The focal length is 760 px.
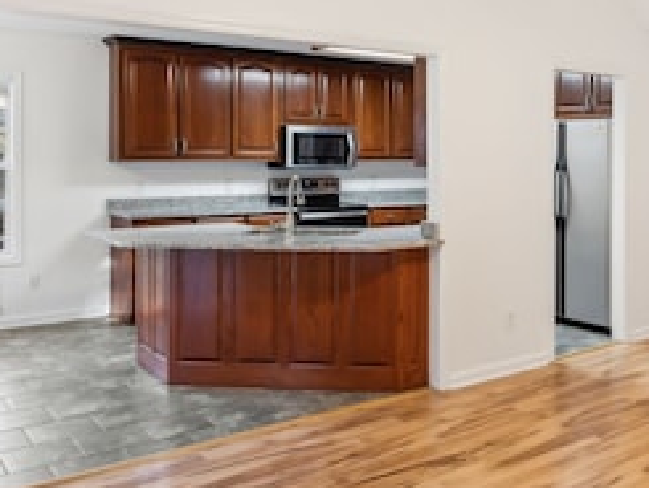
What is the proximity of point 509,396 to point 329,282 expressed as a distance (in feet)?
4.16

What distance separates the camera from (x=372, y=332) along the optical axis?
4637mm

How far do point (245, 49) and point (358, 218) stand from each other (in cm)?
191

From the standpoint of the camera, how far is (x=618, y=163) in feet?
17.3

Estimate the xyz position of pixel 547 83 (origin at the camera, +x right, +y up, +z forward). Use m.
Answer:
(1.49, 1.07, 4.77)

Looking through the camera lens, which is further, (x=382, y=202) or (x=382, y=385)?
(x=382, y=202)

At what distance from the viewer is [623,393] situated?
14.2 feet

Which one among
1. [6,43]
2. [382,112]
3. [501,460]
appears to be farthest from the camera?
[382,112]

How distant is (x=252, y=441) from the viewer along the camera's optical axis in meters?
4.02

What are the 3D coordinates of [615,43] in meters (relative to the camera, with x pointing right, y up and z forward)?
(2.11, 1.45, 5.06)

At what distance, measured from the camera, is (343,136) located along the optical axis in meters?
7.54

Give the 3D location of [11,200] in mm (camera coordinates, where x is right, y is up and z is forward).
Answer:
(-2440, 404, 6876)

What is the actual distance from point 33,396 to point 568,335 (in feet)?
11.8

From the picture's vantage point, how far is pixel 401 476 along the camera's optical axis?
347 cm

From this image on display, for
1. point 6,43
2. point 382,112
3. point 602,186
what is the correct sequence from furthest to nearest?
1. point 382,112
2. point 6,43
3. point 602,186

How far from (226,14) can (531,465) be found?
2.58 m

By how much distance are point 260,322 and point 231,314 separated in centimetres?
19

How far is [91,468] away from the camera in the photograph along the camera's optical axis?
12.6ft

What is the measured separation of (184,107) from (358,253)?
3.02 m

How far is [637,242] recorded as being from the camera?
5370 millimetres

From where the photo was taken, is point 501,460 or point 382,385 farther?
point 382,385

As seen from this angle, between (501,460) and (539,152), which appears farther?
(539,152)

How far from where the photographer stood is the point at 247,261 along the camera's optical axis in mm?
4815
